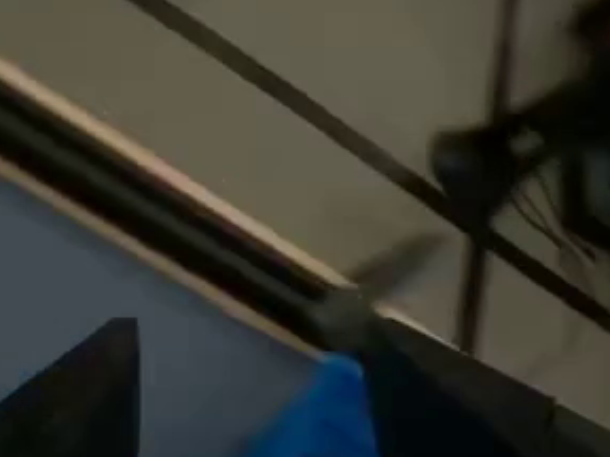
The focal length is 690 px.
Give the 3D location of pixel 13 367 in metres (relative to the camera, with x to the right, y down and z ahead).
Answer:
(-0.098, 0.047, 0.221)

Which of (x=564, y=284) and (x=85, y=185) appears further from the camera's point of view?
(x=564, y=284)

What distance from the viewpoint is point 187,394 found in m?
0.256

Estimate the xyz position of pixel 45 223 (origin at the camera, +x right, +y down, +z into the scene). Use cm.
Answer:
(-9.7, -0.2, 24.8)

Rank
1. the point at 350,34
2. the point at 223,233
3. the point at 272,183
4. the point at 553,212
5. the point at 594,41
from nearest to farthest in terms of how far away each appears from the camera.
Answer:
the point at 223,233, the point at 272,183, the point at 350,34, the point at 553,212, the point at 594,41

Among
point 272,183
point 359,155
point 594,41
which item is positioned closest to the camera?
point 272,183

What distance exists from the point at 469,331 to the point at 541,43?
1.192 meters

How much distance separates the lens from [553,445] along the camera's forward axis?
2.81 inches

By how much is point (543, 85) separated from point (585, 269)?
24.65 inches

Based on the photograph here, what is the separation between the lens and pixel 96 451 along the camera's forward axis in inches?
2.84

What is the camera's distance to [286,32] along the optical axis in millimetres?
1740

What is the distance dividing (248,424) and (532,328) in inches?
64.57

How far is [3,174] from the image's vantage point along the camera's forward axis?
0.245 meters

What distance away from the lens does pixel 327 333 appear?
28.0cm

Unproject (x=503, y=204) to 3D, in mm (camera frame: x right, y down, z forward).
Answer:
(497, -62, 1874)

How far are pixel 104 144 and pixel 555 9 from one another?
258.9 cm

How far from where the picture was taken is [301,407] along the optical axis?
0.219 meters

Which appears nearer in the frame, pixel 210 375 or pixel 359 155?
pixel 210 375

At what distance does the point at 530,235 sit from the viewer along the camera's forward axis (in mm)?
1941

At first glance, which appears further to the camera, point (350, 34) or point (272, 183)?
point (350, 34)

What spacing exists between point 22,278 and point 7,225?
0.82 inches

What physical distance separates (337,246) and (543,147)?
0.577m

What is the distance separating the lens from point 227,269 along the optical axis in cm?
27.7
